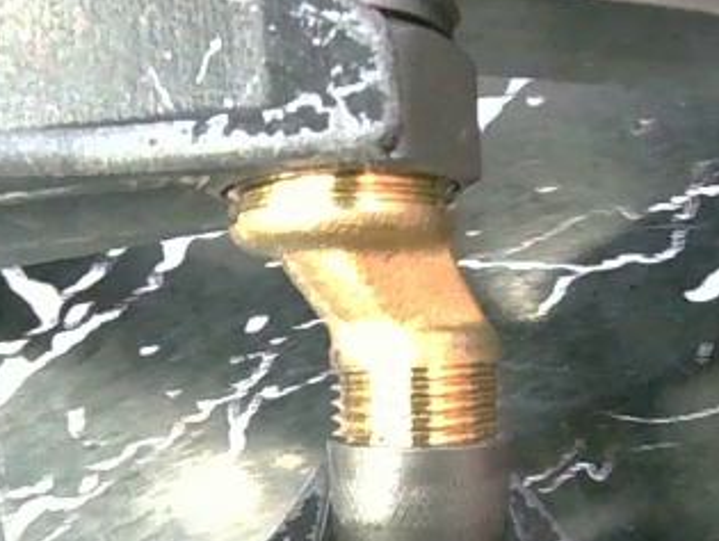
Question: What is the distance between the camera and the brass threaded fitting at (380, 327)? A rough figure will do. Write numbers in words.
Answer: ten centimetres

Question: Say which is nearer to the lens: the spot at (674, 268) or the smooth metal collar at (418, 507).
Answer: the smooth metal collar at (418, 507)

Question: between the spot at (539, 231) and the spot at (334, 227) which is further from camera
Answer: the spot at (539, 231)

Question: Is the spot at (405, 76) more distant from the camera than 20 centimetres? Return a boolean.
Answer: false

Question: camera to the spot at (14, 291) distance pls
A rough figure will do. Write numbers in words.
Answer: twenty-five centimetres

Question: Which lies at a shorter distance from the camera: the spot at (213, 329) or the spot at (519, 517)?
Answer: the spot at (519, 517)

Question: Based on this photo, what's the distance between the spot at (519, 517) and the smooth metal collar at (418, 507)? A rough figure will do. Write numbers in words.
Answer: two centimetres

